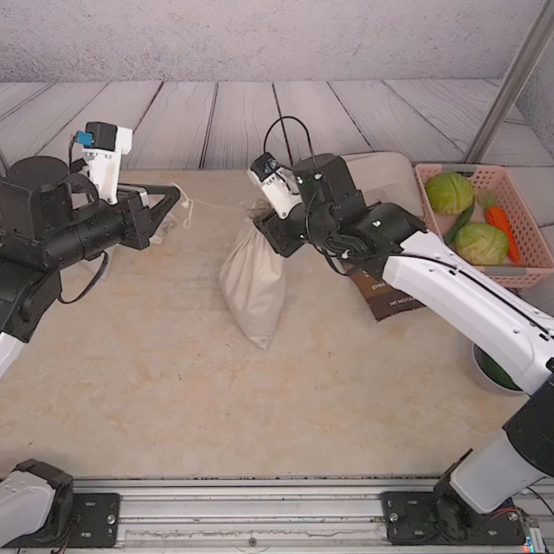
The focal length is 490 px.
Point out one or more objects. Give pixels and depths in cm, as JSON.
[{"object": "green cucumber", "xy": [464, 217], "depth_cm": 111.8}, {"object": "orange carrot", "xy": [496, 215], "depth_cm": 110.4}]
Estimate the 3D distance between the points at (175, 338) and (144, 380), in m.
0.100
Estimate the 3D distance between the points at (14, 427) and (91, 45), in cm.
74.3
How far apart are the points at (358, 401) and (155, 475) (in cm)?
37.0
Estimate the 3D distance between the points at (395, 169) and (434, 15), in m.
0.341
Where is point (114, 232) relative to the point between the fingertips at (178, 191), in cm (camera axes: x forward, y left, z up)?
-8.1, 6.7, -4.9
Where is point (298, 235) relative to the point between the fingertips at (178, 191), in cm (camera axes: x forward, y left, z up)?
5.2, -16.5, -6.0
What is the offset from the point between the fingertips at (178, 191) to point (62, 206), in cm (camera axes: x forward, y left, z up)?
-15.1, 10.5, -1.9
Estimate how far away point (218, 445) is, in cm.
82.2
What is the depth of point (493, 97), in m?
1.107
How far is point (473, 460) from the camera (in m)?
0.600
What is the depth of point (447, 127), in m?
1.181
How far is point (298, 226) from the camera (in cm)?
68.0
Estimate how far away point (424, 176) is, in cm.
114.3
